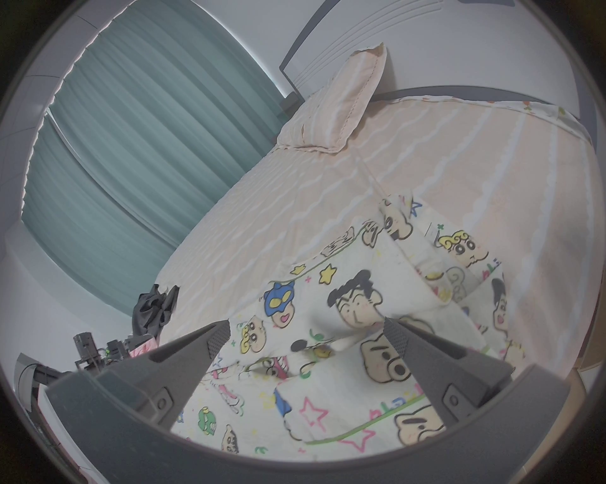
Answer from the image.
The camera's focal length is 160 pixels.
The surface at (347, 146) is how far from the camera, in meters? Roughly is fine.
The surface at (347, 146) sits about 0.37m away.
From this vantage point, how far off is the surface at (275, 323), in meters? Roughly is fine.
About 0.16m.
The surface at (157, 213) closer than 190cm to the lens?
yes
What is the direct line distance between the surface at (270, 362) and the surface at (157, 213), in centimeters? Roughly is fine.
The distance is about 175cm.
